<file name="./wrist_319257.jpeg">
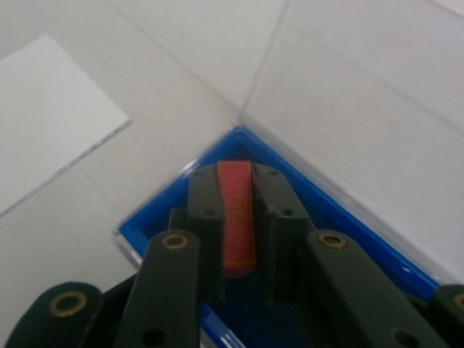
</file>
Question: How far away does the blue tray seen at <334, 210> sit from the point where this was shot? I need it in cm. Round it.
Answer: 15 cm

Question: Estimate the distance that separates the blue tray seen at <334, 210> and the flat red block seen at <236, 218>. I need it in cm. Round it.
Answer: 7 cm

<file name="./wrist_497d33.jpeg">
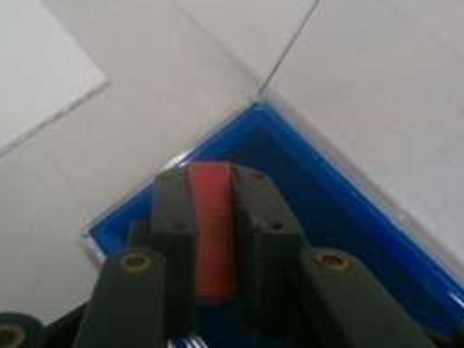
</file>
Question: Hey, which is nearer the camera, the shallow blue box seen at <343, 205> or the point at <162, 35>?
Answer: the shallow blue box seen at <343, 205>

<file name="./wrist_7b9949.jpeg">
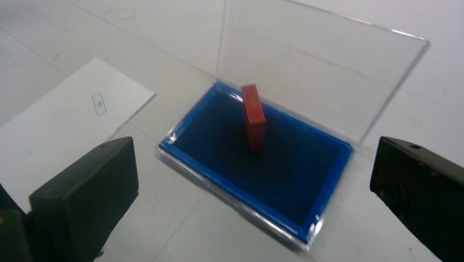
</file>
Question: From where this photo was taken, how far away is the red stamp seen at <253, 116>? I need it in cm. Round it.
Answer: 15 cm

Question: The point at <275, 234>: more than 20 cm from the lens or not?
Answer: no

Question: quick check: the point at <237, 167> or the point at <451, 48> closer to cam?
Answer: the point at <237, 167>

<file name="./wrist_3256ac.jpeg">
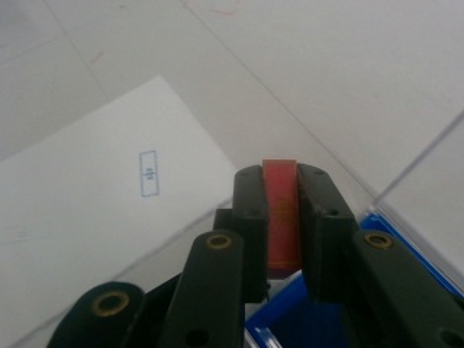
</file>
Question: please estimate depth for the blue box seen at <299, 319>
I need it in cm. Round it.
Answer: 13 cm

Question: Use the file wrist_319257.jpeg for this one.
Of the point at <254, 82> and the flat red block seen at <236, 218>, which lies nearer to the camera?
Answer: the flat red block seen at <236, 218>

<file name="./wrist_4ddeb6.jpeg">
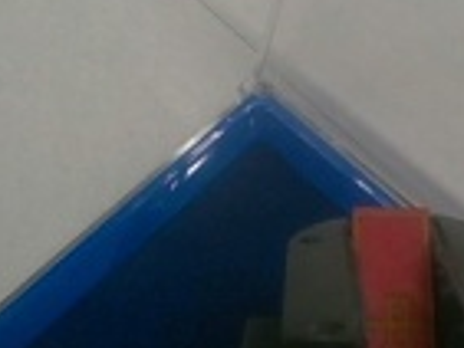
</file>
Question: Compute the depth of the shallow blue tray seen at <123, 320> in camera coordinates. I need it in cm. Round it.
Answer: 13 cm

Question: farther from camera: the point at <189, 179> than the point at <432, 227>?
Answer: yes

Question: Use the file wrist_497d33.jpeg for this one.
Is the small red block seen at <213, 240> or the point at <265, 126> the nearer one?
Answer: the small red block seen at <213, 240>

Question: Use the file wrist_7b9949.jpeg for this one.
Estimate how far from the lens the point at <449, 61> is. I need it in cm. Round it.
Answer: 24 cm

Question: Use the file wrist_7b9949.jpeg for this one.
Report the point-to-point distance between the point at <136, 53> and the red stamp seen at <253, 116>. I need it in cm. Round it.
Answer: 20 cm

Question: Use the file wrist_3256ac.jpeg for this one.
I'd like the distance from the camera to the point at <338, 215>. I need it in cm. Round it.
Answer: 7 cm

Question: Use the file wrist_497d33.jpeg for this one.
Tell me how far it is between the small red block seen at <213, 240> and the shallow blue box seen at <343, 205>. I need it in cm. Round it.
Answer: 7 cm

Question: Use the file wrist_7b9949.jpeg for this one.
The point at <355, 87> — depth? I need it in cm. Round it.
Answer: 23 cm

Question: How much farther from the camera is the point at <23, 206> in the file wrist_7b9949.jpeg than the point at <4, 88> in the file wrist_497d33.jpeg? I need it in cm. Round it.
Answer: 3 cm

